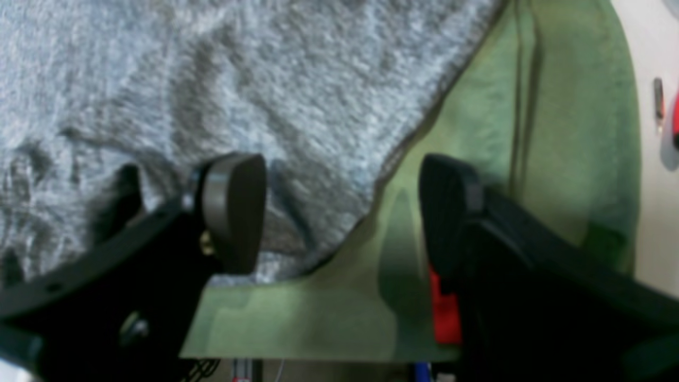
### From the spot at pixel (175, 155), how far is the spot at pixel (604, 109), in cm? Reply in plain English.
roughly 18.9 cm

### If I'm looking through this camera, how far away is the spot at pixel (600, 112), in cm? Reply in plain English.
12.7 cm.

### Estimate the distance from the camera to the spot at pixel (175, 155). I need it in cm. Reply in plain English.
12.5 cm from the camera.

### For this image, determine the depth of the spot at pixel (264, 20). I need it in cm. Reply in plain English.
Estimated at 12.4 cm.

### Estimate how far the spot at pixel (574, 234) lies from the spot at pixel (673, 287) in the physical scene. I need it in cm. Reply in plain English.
Best guess: 5.4 cm.

